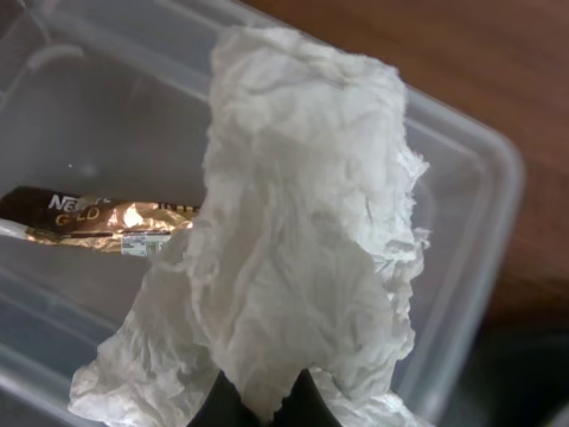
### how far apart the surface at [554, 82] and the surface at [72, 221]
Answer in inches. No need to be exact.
14 inches

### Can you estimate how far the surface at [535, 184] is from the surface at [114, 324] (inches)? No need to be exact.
12 inches

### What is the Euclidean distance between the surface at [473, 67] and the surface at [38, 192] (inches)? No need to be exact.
13 inches

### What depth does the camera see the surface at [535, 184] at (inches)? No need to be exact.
11 inches

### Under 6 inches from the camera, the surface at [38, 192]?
no

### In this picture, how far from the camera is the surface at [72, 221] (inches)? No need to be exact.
9 inches

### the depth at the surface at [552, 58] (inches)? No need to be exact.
12 inches

